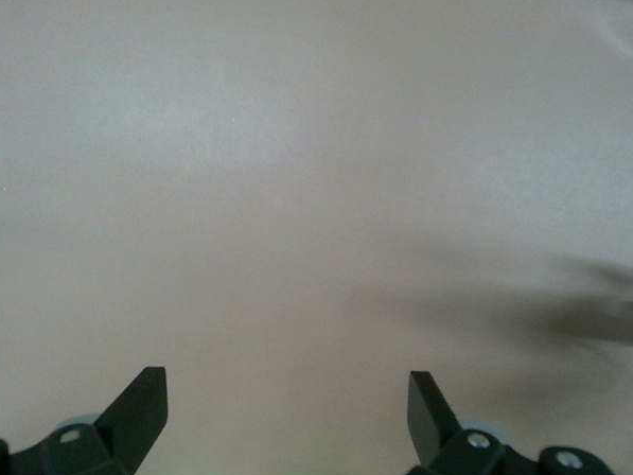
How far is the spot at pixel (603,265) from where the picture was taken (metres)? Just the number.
0.653
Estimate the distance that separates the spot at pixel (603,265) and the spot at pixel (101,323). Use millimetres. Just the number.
824
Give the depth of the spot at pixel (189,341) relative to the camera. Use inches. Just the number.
26.8
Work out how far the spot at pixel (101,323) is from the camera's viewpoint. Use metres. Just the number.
0.679
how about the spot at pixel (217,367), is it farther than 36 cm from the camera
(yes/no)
yes
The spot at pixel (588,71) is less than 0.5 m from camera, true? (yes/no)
no
